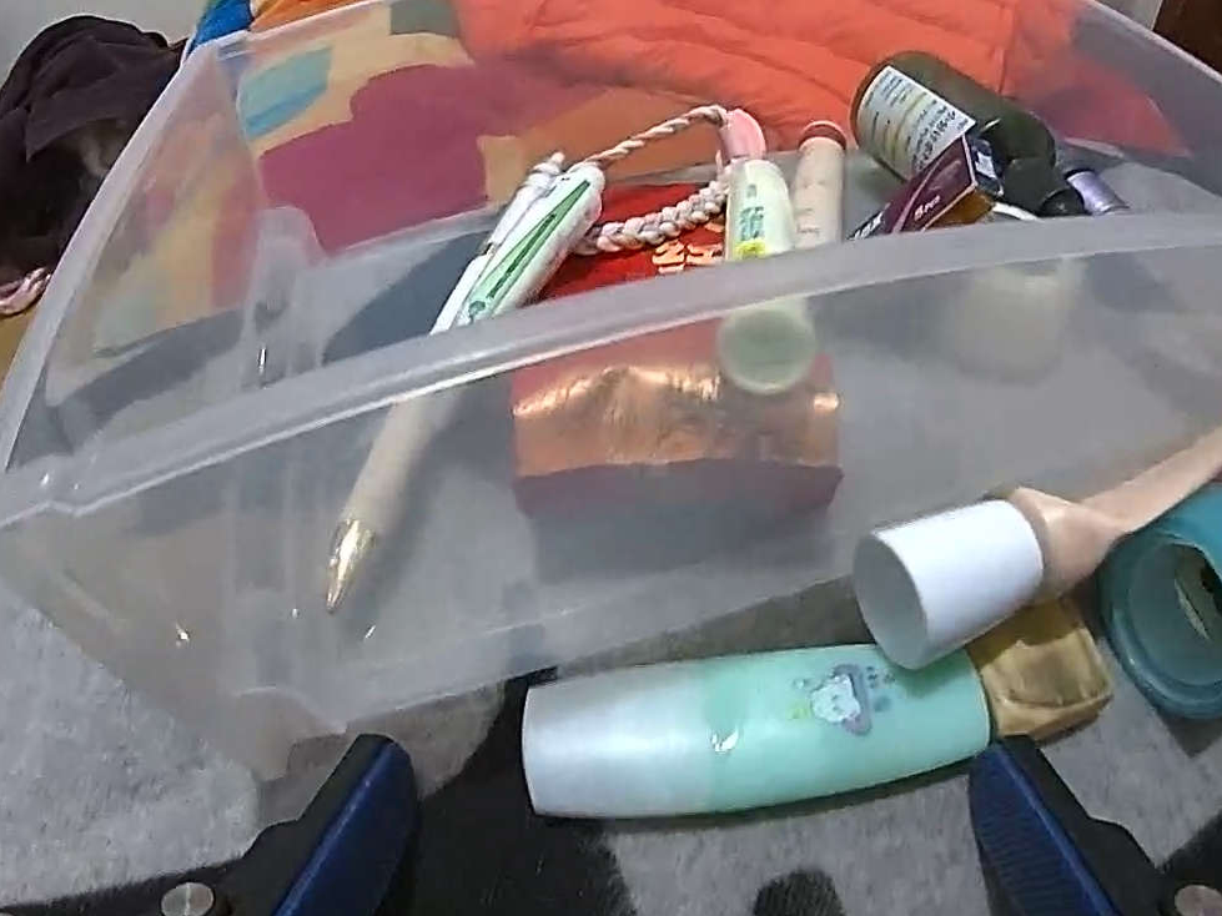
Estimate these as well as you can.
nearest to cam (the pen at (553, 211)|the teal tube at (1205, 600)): The teal tube
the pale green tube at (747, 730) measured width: 2.3 centimetres
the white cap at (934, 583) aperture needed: 1.8 centimetres
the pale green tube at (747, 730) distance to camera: 10.8 centimetres
